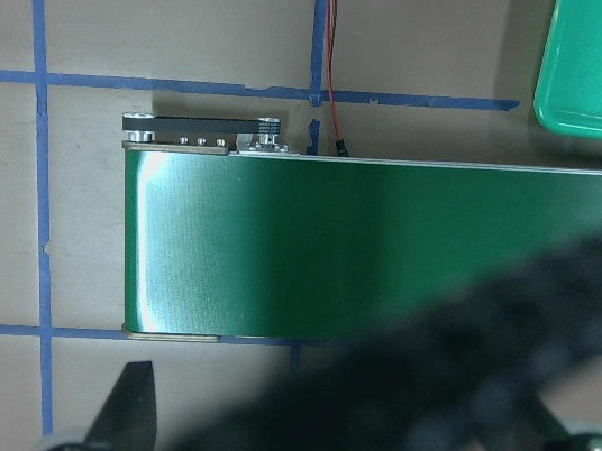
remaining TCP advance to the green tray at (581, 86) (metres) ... 0.322
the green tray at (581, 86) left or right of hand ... right
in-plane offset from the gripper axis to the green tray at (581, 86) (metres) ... right: 0.271; up: 0.112
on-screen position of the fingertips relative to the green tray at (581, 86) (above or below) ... below
